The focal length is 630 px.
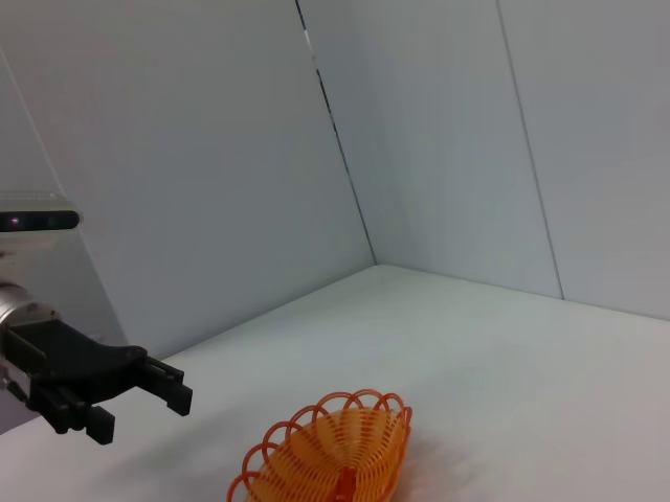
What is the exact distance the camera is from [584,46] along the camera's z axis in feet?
1.732

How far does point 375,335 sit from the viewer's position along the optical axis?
749 mm

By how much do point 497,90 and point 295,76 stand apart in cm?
39.7

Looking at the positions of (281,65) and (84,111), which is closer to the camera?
(84,111)

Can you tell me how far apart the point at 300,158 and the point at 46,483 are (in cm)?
55.2

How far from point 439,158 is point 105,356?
1.492 feet

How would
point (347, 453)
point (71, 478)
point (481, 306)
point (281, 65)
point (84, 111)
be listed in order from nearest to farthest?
point (347, 453), point (71, 478), point (481, 306), point (84, 111), point (281, 65)

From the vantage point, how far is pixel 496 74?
0.630m

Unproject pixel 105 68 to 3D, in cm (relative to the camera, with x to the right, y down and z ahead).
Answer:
(-30.9, -24.1, 83.7)

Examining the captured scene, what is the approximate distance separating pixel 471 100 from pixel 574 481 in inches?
16.00

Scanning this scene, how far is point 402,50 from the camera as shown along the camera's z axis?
750 millimetres

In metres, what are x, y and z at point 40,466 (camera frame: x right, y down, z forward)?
(-0.320, 0.228, 0.680)

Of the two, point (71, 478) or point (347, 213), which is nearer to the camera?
point (71, 478)

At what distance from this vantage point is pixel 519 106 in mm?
619

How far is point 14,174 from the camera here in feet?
2.658

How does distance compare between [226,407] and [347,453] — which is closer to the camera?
[347,453]

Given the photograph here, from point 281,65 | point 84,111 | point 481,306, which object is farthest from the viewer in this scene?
point 281,65

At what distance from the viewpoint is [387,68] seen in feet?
2.603

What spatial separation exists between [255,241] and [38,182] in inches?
11.85

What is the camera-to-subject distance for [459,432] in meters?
0.506

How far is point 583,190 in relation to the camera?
59.3 centimetres

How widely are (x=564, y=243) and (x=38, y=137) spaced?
2.131 feet

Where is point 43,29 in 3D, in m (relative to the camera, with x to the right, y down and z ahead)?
(-0.374, -0.280, 0.802)
